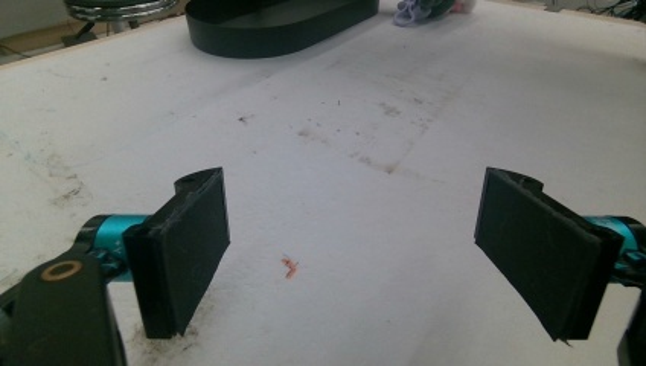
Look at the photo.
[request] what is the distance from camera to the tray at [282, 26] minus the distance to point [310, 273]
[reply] 17.9 centimetres
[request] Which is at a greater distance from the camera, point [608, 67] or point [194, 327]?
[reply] Point [608, 67]
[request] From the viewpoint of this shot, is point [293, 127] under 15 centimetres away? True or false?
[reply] False
